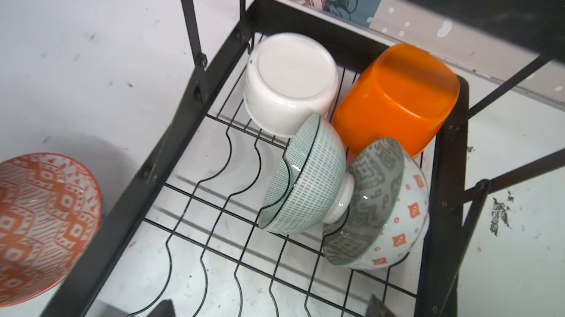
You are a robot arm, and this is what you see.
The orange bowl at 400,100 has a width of 3.5 inches.
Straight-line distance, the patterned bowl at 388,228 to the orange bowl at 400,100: 4.9 inches.
